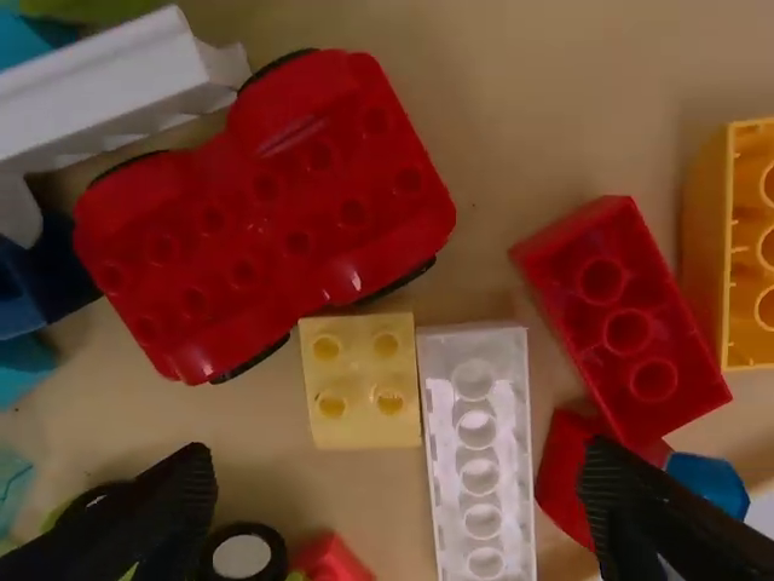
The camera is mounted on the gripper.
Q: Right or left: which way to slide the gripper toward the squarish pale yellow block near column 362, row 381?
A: Left.
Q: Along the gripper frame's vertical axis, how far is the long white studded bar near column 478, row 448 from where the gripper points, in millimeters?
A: 31 millimeters down.
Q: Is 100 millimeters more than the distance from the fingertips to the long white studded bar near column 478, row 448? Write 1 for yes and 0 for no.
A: 1
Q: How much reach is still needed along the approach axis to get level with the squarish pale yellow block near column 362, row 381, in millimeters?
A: 39 millimeters.
